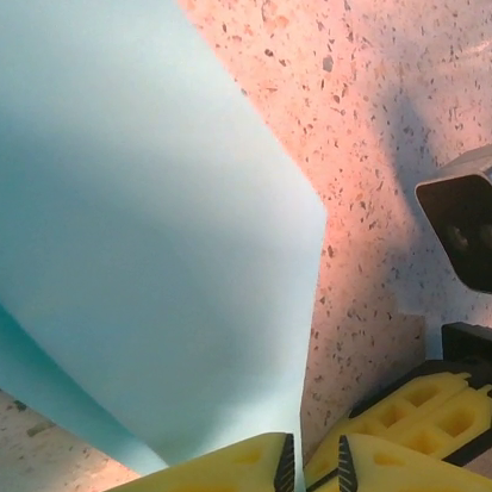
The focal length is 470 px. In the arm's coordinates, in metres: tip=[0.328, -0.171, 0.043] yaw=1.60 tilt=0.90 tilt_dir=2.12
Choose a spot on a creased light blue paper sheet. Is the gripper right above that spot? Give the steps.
Creased light blue paper sheet: at (116, 193)
Going straight down, the gripper lands at: (226, 417)
Gap right in the picture ≈ -0.026 m
Gap up in the picture ≈ 0.052 m
Picture right, in the arm's axes = (cos(yaw), sin(yaw)) = (cos(1.60), sin(1.60)) = (-0.029, 1.000)
Picture up, in the arm's axes = (-sin(yaw), cos(yaw)) = (-1.000, -0.029)
Move = gap right × picture right + gap up × picture up = -0.026 × (-0.029, 1.000) + 0.052 × (-1.000, -0.029) = (-0.051, -0.028) m
Goal = tip + move = (0.328, -0.171) + (-0.051, -0.028) = (0.277, -0.199) m
Distance to move = √((-0.051)² + (-0.028)²) = 0.058 m
Lined up (within 0.02 m)? 0.058 ≥ 0.02, so no
